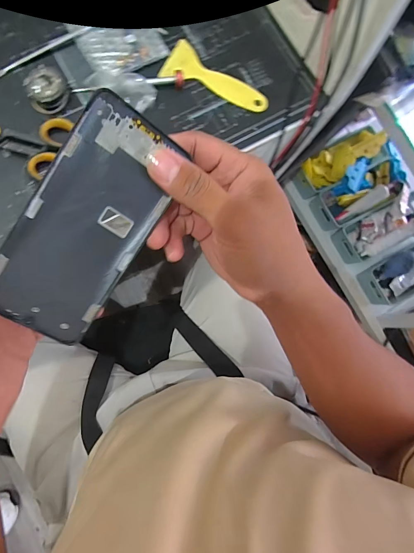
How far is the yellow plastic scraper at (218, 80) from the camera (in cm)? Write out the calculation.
Opposite edges: (164, 61), (268, 101)
Actual size ≈ 12.7 cm
Size in the image = √((268 − 164)² + (101 − 61)²) = 111 px
Focal length ≈ 320 px
Depth = focal length × actual size ÷ size in the image = 320 × 12.7 ÷ 111 = 36.6 cm
